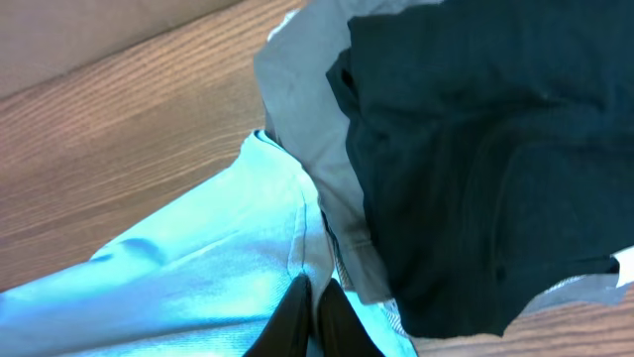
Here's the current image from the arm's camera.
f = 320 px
(1) Find the depth of the spot at pixel column 411, row 235. [centimetres]
Solution: 18.6 centimeters
(2) How much extra depth does the spot at pixel column 142, row 164 have over the spot at pixel column 578, row 274? [centimetres]
Solution: 16.9 centimeters
(3) Estimate how far from the lens the spot at pixel column 489, row 15 is. [centimetres]
Solution: 17.7 centimeters
(4) depth from camera for the spot at pixel column 45, row 71
[centimetres]
Solution: 36.0 centimeters
(5) Give me the depth of the spot at pixel column 148, row 41. [centimetres]
Solution: 35.4 centimeters
(6) Depth reading at the spot at pixel column 494, row 277? [centimetres]
Solution: 17.5 centimeters
(7) How far is the spot at pixel column 489, row 15 from the spot at pixel column 411, row 235? [centimetres]
Solution: 13.1 centimeters
(8) Find the distance between the spot at pixel column 142, row 164 and the spot at pixel column 45, row 71. [centimetres]
Solution: 15.7 centimeters
